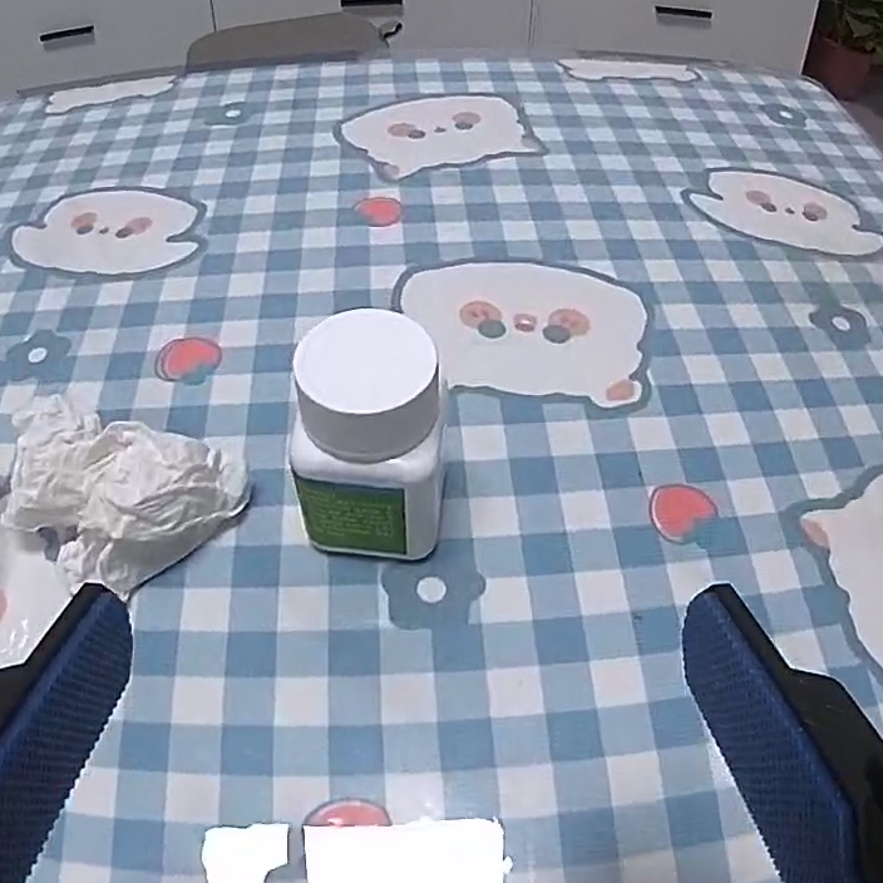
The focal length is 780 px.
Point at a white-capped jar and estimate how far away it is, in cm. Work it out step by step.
Pixel: (364, 370)
Endpoints: (291, 433), (443, 433)
Size in pixels = 443 − 291 = 152 px
Real size ≈ 4.0 cm
Distance = focal length × real size ÷ size in pixels = 780 × 4.0 ÷ 152 = 20.5 cm
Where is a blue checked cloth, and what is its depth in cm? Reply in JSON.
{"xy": [503, 681], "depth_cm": 20.6}
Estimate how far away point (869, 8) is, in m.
1.248
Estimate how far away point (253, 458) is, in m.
0.259
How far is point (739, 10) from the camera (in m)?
1.244
